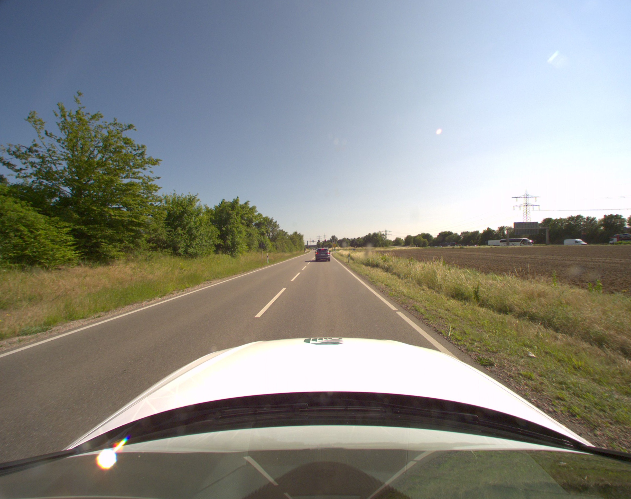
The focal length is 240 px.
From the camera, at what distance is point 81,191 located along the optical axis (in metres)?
10.1

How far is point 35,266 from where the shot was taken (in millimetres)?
7968

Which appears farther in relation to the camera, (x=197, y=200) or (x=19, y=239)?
(x=197, y=200)

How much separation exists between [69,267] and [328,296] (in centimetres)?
1047

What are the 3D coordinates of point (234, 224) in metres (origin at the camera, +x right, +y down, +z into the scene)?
(-8.85, -2.39, 24.56)

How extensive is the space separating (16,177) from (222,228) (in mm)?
13088

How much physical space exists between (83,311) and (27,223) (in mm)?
4775

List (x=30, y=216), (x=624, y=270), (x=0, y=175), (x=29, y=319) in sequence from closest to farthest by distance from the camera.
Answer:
1. (x=29, y=319)
2. (x=30, y=216)
3. (x=0, y=175)
4. (x=624, y=270)

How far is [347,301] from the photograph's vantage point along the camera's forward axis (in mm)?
6777

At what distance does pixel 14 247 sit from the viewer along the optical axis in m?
7.61

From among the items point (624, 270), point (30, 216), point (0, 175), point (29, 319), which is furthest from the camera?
point (624, 270)

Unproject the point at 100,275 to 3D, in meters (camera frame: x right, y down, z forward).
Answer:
(-8.84, 1.08, 9.51)

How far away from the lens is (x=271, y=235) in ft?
161

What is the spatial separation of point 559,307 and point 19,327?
11.1 metres

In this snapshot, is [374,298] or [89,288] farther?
[89,288]

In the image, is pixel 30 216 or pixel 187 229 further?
pixel 187 229

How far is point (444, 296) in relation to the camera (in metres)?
7.19

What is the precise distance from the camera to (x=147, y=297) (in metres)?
7.72

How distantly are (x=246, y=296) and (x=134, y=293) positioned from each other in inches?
139

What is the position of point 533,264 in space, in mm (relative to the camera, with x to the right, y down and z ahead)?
(16058, 1238, 17723)

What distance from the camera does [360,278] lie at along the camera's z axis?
11909 mm

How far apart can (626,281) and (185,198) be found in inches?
984

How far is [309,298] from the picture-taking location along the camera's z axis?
7.24 meters
